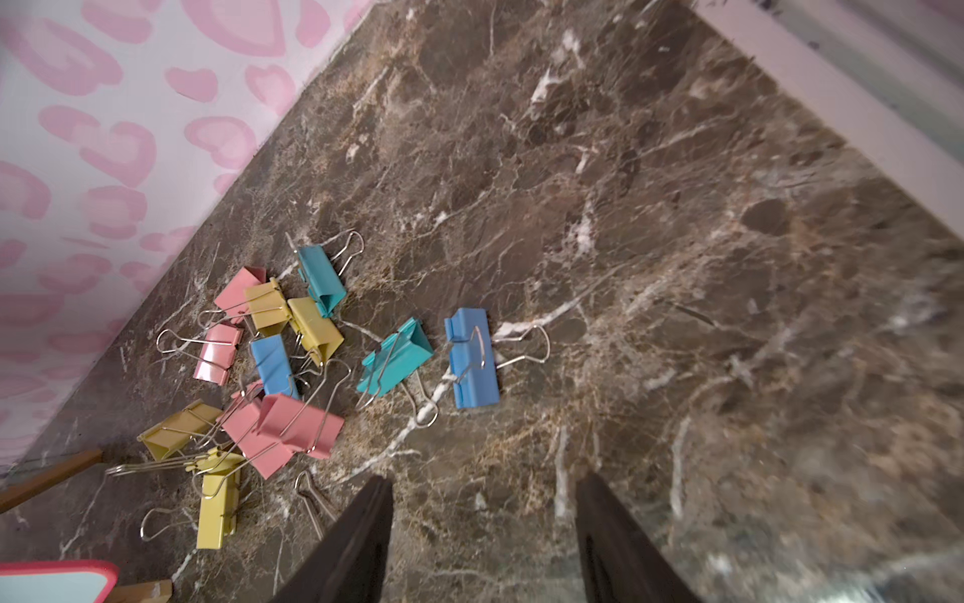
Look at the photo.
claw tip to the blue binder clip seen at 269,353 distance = 22.5 centimetres
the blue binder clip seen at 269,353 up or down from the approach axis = Down
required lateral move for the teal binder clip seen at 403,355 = Left
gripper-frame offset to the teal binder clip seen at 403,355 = Left: 4.8 centimetres / down: 3.2 centimetres / forward: 10.9 centimetres
